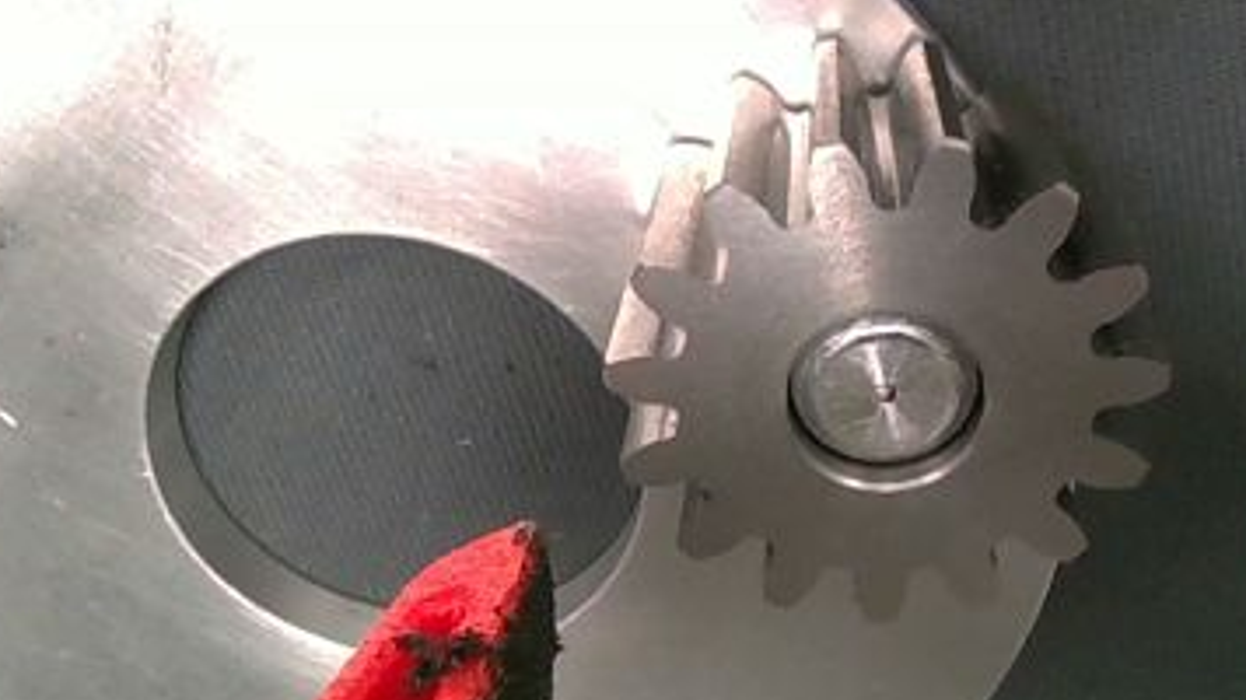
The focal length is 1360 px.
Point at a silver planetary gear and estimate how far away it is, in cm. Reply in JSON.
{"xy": [869, 379], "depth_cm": 10.0}
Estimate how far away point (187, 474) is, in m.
0.141
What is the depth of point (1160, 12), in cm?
12.4
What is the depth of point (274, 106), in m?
0.120
